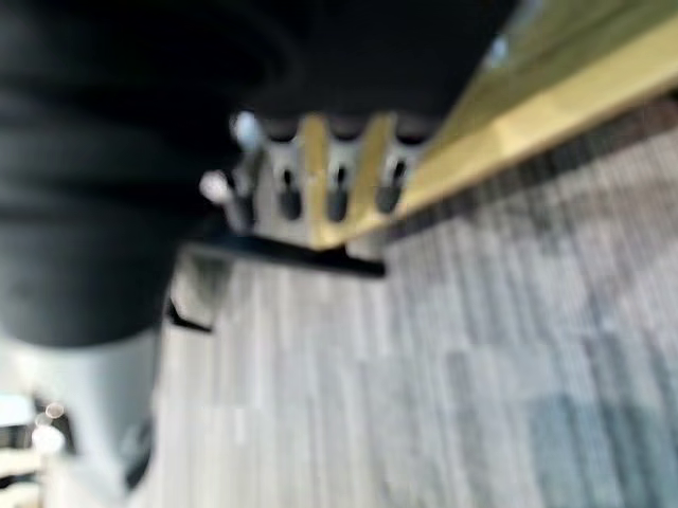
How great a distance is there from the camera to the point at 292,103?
76 mm

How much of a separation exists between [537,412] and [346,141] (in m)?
0.34

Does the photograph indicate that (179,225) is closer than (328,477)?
Yes

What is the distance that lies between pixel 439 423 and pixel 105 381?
1.323ft

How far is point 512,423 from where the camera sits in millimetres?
343

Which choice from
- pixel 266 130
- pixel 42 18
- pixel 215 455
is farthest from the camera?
pixel 215 455

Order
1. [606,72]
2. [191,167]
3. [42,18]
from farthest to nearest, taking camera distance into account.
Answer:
[606,72] → [191,167] → [42,18]

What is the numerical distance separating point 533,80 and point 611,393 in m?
0.26

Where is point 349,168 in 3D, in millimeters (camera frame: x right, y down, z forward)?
(11, -42, 139)

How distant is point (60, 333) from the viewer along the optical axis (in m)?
0.08

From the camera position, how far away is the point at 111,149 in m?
0.06

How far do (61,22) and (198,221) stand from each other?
3.8cm

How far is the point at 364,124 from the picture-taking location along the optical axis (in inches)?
4.38

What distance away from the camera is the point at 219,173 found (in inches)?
2.73

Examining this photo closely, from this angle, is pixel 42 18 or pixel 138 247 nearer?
pixel 42 18

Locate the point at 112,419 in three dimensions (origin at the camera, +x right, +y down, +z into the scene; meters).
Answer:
(-0.071, 0.051, 0.113)

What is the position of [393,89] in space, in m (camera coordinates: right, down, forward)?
(0.016, -0.041, 0.077)

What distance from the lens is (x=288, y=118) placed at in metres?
0.09

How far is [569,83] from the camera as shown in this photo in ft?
0.73

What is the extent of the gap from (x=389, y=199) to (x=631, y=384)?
0.920 feet

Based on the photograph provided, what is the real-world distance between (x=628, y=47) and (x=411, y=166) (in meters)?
0.19

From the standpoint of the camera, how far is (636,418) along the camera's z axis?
266mm

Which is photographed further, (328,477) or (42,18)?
(328,477)
